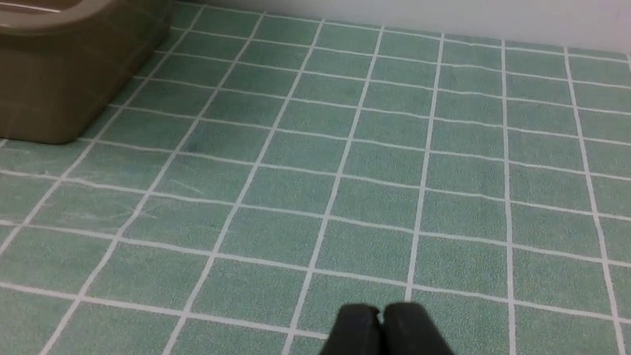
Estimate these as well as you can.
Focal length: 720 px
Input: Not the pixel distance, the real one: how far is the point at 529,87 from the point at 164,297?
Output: ~0.318 metres
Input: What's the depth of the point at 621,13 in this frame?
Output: ~0.562 metres
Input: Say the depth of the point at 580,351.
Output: ~0.327 metres
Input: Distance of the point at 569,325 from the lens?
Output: ~0.339 metres
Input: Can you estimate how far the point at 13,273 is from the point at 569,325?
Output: ~0.259 metres
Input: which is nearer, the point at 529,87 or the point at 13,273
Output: the point at 13,273
